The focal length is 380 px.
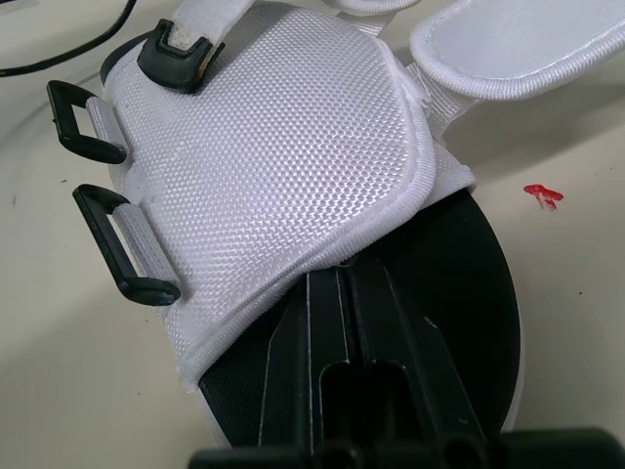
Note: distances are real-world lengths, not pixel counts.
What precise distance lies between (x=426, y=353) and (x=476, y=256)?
5.2cm

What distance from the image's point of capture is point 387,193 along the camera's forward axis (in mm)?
88

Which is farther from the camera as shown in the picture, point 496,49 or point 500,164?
point 500,164

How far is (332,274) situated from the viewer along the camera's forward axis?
84mm

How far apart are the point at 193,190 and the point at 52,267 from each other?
0.081m

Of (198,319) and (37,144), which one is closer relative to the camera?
(198,319)

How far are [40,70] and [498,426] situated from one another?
0.319 m

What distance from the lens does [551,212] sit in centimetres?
12.5

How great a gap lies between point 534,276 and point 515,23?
0.234 ft

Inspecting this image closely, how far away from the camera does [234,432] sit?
0.284ft

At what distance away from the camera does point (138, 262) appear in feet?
0.310

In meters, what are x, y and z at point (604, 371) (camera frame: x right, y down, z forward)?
(0.072, 0.034, 0.093)

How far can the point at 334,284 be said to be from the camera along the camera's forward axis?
0.080m

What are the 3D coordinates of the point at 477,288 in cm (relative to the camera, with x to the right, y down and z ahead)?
(4.3, 1.4, 10.1)

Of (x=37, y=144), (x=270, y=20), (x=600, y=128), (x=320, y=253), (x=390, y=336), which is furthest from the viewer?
(x=37, y=144)

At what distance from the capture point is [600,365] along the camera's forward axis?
9.4cm

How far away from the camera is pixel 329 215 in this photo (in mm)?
89

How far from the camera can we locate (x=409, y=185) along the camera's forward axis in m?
0.088

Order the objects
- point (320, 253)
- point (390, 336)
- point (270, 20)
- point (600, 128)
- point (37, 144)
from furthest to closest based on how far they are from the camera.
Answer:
point (37, 144) → point (600, 128) → point (270, 20) → point (320, 253) → point (390, 336)

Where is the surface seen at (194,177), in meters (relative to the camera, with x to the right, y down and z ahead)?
(-0.033, -0.016, 0.104)

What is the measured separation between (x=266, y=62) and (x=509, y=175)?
0.309 feet

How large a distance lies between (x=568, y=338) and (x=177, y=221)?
0.108m

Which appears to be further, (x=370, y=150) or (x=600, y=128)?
(x=600, y=128)
